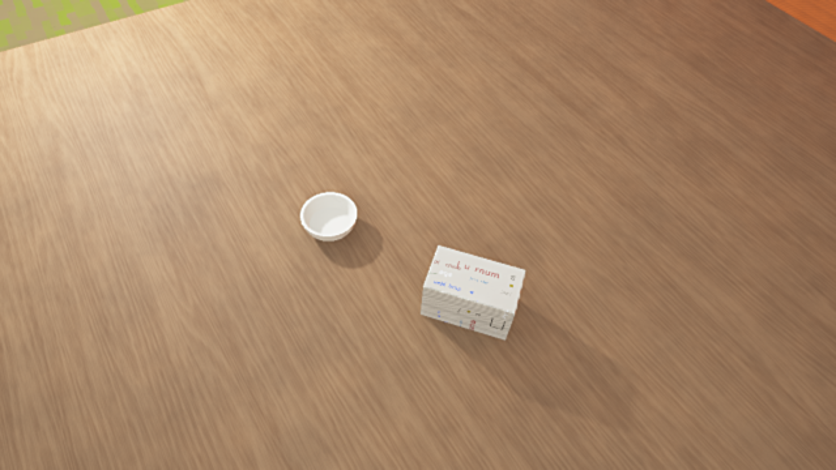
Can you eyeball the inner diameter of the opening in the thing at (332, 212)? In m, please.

0.05

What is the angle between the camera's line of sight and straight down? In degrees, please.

36

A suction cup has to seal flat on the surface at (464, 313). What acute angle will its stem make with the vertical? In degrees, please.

90

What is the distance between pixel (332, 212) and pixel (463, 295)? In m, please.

0.17

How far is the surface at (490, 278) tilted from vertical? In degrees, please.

90

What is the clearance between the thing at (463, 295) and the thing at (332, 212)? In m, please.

0.09

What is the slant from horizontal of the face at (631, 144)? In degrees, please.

0

